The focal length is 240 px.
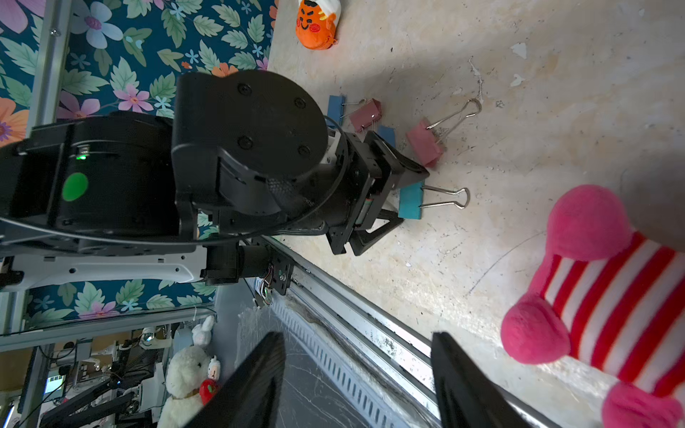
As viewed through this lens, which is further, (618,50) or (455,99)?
(455,99)

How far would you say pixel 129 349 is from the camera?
1.025m

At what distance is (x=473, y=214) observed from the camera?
246 millimetres

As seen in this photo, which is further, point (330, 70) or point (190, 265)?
point (330, 70)

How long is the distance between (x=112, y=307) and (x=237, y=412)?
0.838 m

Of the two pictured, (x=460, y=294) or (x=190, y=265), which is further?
(x=190, y=265)

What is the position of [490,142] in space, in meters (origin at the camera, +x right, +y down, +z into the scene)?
(0.138, -0.062, 0.242)

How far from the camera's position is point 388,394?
0.288 metres

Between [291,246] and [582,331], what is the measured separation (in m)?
0.432

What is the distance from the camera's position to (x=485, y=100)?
0.819 feet

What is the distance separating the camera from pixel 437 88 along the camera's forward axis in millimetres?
289

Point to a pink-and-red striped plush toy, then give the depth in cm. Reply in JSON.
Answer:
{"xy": [607, 296], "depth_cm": 13.2}

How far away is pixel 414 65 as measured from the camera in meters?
0.317

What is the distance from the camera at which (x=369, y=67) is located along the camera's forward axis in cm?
37.7

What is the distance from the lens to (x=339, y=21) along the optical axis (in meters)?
0.447

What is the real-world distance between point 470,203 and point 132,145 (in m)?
0.272

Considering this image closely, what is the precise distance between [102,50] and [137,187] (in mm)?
686

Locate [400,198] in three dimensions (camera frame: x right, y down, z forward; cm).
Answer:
(5.8, -1.2, 29.0)
